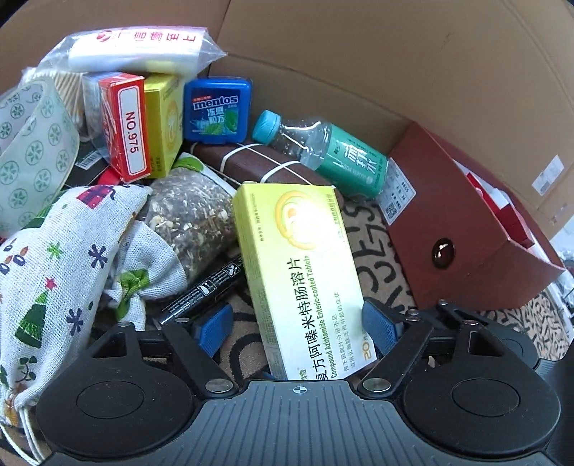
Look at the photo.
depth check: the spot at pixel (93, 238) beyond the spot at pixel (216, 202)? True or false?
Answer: False
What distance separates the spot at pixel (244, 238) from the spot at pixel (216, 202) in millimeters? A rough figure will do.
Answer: 48 mm
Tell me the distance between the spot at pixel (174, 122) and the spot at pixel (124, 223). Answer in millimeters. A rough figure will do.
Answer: 90 mm
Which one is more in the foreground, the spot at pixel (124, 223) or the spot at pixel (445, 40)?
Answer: The spot at pixel (124, 223)
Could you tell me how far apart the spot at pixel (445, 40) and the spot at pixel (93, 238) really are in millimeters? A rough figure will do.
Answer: 345 mm
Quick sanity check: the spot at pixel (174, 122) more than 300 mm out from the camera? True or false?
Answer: False
